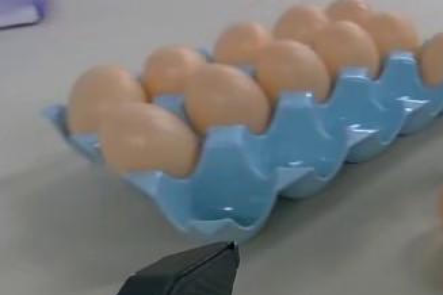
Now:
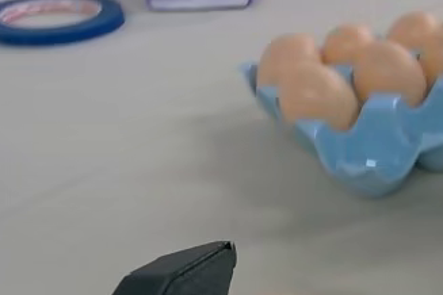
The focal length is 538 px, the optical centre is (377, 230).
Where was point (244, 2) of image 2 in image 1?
[33, 17]
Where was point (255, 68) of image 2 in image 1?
[64, 111]
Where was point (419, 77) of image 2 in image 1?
[260, 99]
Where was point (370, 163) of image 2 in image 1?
[225, 210]
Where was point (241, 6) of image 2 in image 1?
[30, 22]
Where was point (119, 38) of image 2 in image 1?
out of view
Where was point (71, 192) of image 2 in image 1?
out of view
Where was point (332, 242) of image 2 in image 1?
out of view
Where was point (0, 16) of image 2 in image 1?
out of view
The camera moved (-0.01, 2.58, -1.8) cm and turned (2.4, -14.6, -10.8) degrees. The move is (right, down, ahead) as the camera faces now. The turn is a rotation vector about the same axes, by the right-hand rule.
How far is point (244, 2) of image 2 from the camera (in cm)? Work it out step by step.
Same point in image 1: (33, 17)
Lens distortion: too large to triangulate
Depth ~ 51.5 cm
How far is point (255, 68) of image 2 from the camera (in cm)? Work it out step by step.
Same point in image 1: (64, 111)
Lens distortion: small
Corrected for the turn = (64, 111) rotated by (-2.4, 14.6, 10.8) degrees = (250, 106)
Parallax in y = 106 - 68 = 38 px
Pixels from centre = 106 - 230 = -124 px
Depth = (focal length * move down - pixels from centre * move ahead) / parallax = (538 * 2.58 - (-124) * (-1.8)) / 38 = (1388.04 - 223.2) / 38 = 1164.84 / 38 = 30.7 cm
